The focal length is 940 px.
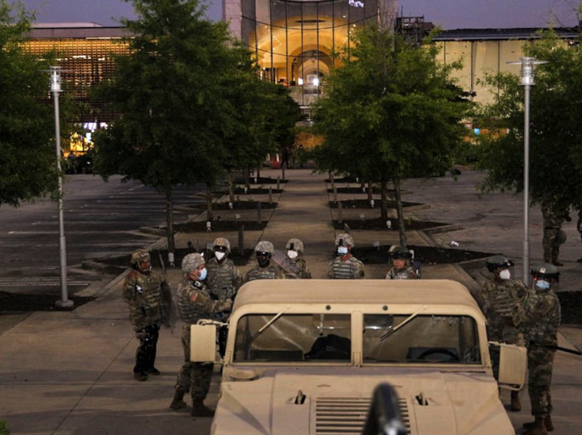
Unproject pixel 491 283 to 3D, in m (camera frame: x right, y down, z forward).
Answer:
(2.25, 0.75, 10.44)

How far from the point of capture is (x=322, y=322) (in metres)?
6.89

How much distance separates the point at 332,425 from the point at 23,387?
7.02 m

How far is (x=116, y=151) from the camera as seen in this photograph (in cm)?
2229

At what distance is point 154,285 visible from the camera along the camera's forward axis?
37.5 ft

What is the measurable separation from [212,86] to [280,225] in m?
9.85

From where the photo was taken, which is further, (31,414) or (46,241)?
(46,241)

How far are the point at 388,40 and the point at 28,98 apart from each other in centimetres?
965

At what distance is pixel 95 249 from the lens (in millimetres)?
26475

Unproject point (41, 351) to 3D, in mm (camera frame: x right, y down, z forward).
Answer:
(-3622, 1947, 13686)

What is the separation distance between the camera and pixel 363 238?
27277mm

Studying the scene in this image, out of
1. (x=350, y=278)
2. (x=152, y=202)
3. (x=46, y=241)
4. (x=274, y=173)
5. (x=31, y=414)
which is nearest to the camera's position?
(x=31, y=414)

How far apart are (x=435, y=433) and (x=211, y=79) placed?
17.3 metres

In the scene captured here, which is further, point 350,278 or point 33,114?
point 33,114

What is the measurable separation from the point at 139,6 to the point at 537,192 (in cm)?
1025

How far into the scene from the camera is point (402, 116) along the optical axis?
21.8 m

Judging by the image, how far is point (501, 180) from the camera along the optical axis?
17.3 meters

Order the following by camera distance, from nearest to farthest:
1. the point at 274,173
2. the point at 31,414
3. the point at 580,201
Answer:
the point at 31,414
the point at 580,201
the point at 274,173

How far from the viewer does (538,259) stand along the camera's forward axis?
23027 mm

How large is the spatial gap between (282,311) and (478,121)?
12.2 meters

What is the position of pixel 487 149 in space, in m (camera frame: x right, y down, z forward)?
(3.66, -1.27, 17.34)

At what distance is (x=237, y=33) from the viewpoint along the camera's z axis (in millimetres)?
76493

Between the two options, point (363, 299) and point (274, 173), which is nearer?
point (363, 299)
